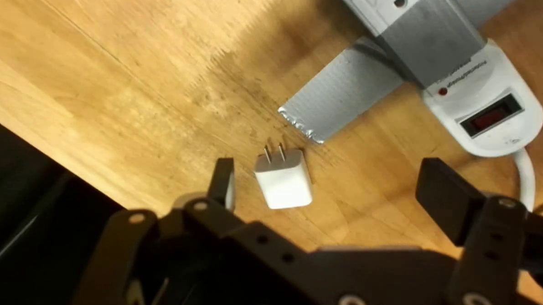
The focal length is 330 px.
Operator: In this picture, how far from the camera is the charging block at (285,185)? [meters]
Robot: approximately 0.280 m
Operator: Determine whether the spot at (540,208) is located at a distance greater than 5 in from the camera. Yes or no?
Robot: yes
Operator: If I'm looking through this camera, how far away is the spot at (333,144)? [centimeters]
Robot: approximately 28.2 cm
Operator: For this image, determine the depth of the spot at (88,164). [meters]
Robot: approximately 0.339 m
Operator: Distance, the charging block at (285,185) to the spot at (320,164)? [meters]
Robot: approximately 0.039 m
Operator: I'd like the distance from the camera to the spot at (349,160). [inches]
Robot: approximately 11.4 in
